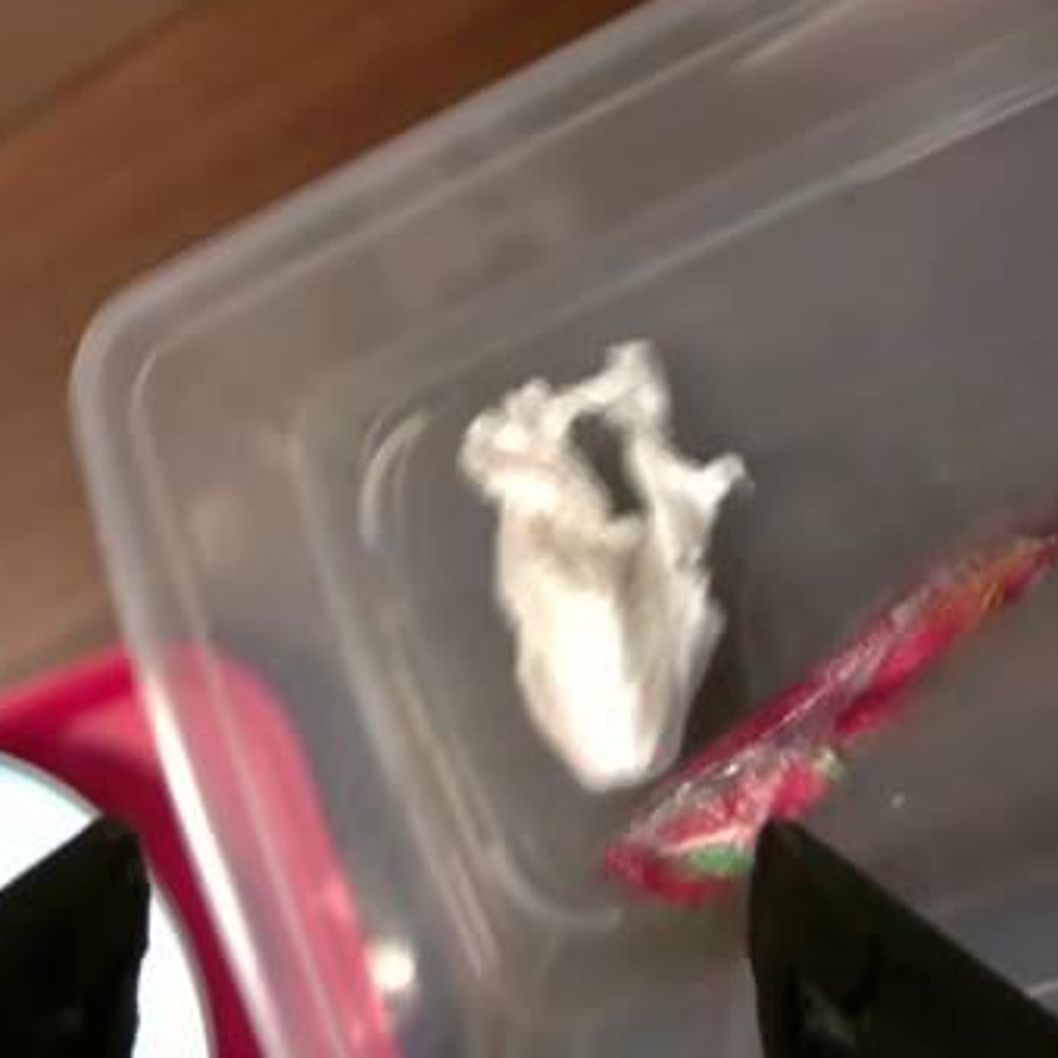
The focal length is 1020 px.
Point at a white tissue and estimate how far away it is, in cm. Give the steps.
Location: (603, 600)
Endpoints: (580, 385), (676, 747)
Size in pixels = sqrt((676 - 580)^2 + (747 - 385)^2) = 375 px
Actual size: about 9.4 cm
Distance from the camera = focal length * actual size / size in pixels = 1020 * 9.4 / 375 = 25.6 cm
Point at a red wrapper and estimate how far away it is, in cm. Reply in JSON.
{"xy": [763, 775], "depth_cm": 23.5}
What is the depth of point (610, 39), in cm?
18.5
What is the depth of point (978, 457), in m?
0.251
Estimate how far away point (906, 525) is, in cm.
25.4
